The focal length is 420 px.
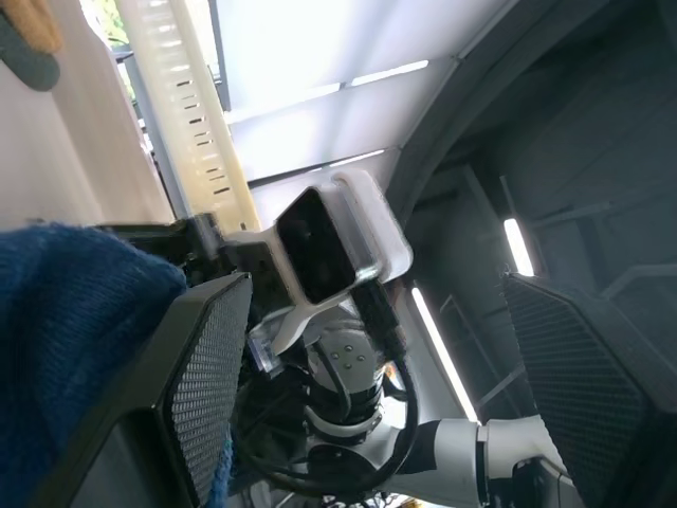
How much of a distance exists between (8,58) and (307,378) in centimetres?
26.2

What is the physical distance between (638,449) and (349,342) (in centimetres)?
21.6

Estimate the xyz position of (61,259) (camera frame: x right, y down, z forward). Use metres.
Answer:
(-0.060, 0.000, 0.089)

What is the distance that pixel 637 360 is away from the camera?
64 millimetres

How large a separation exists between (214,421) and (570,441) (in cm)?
6.5

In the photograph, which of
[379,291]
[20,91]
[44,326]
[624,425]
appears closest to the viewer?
[624,425]

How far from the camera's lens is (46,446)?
88mm

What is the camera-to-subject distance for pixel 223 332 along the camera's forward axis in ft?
0.269

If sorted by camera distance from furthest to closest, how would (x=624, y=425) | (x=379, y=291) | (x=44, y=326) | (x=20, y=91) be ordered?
(x=20, y=91)
(x=379, y=291)
(x=44, y=326)
(x=624, y=425)

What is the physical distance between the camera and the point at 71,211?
0.257 m

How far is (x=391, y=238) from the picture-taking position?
16.1 centimetres

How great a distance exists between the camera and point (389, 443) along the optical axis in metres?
0.298

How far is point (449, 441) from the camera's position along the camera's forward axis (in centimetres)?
32.4

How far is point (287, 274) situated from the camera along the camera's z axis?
0.176 metres

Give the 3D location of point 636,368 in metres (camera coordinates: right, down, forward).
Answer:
(0.045, 0.017, 0.063)

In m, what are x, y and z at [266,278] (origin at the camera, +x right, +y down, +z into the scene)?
(-0.031, 0.009, 0.177)

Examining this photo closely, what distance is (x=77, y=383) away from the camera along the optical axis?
0.283ft

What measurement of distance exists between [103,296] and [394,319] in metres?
0.113

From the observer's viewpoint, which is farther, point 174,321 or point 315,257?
point 315,257

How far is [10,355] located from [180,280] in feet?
0.121

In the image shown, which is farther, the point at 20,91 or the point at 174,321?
the point at 20,91

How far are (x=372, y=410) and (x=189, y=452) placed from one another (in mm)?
237

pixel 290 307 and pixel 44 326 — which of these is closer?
pixel 44 326
